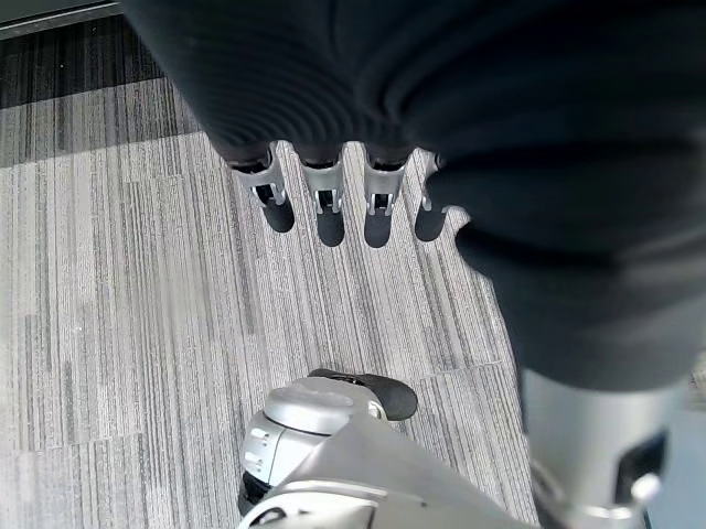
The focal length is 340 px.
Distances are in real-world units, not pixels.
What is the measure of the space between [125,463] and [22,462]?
0.531 ft

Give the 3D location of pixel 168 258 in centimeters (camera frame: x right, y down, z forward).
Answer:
(-31.7, -4.5, 56.8)

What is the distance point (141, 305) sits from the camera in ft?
1.817

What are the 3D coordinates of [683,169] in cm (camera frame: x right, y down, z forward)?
(4.1, -1.5, 4.3)

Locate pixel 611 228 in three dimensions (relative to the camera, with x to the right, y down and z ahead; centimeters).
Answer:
(3.6, -0.8, 4.9)

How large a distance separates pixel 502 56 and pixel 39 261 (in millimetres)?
763

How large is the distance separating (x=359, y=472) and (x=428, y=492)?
3.1 centimetres

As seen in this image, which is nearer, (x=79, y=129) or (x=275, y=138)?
(x=275, y=138)

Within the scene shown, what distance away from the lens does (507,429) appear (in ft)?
1.661

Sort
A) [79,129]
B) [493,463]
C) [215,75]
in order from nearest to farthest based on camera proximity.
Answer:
[215,75] → [493,463] → [79,129]

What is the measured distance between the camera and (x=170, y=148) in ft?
1.997

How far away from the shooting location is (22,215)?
0.587 meters

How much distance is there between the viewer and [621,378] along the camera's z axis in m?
0.066

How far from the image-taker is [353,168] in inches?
23.51

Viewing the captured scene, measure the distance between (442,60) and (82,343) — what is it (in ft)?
2.235

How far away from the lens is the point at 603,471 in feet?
0.292

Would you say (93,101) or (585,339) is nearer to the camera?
(585,339)

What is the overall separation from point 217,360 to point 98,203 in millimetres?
349

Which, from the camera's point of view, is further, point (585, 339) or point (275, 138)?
point (275, 138)

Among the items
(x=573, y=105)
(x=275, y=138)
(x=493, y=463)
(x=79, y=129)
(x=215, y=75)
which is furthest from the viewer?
(x=79, y=129)

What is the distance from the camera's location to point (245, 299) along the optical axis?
1.813 feet

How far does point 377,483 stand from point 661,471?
9.4cm

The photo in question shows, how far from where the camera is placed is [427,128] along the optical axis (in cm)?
6.1
